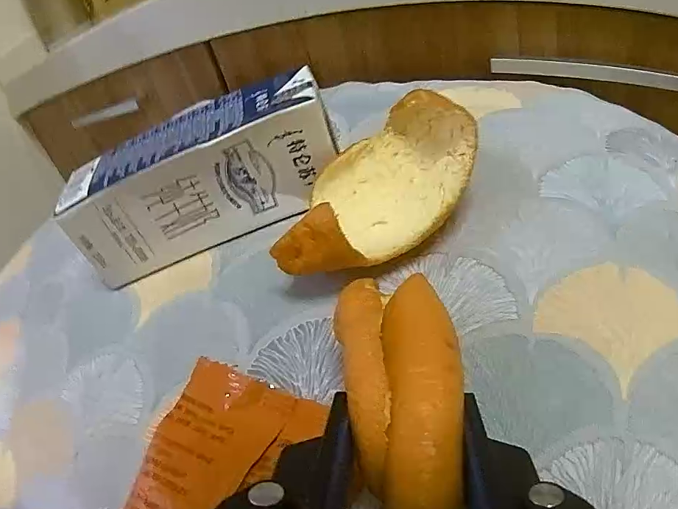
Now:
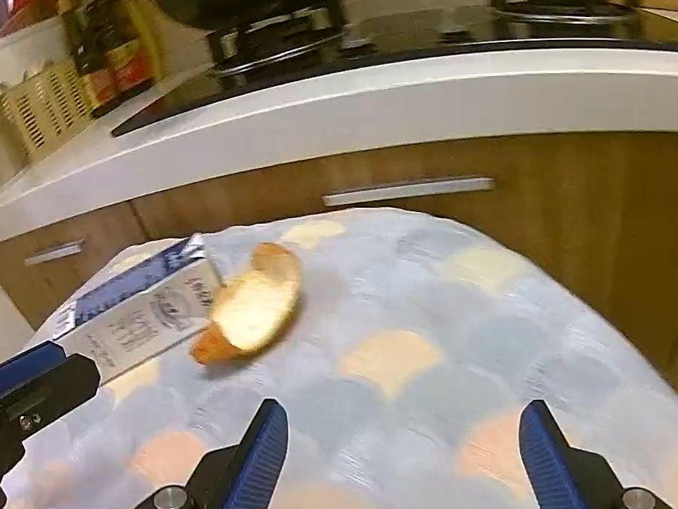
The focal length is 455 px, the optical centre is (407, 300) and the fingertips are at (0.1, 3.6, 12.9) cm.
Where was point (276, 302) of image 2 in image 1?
[426, 187]
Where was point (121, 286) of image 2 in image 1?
[171, 136]
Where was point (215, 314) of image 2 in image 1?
[320, 193]
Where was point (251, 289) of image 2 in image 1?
[384, 162]
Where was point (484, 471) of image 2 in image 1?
out of view
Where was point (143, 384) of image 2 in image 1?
[188, 294]
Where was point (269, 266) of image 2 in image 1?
[419, 129]
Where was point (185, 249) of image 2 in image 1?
[282, 87]
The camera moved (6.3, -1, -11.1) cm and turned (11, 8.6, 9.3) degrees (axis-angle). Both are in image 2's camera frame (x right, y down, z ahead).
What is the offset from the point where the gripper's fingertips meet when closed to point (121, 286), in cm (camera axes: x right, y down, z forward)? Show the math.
In image 1: (171, 136)
Lens distortion: too large to triangulate
Depth by eye ≈ 27.0 cm
Right of the camera ≈ -19.8 cm
Down from the camera ≈ -1.0 cm
Offset = (right, down, depth) - fingertips = (-19.8, -1.0, 27.0) - (0.1, 3.6, 12.9) = (-19.9, -4.6, 14.1) cm
Would the fingertips close on that exact spot? no
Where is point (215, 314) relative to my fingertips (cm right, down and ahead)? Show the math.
In image 1: (320, 193)
Lens distortion: too large to triangulate
Depth by eye ≈ 28.8 cm
Right of the camera ≈ -13.0 cm
Down from the camera ≈ 0.9 cm
Offset = (right, down, depth) - fingertips = (-13.0, 0.9, 28.8) - (0.1, 3.6, 12.9) = (-13.1, -2.7, 15.9) cm
Would the fingertips close on that exact spot? no
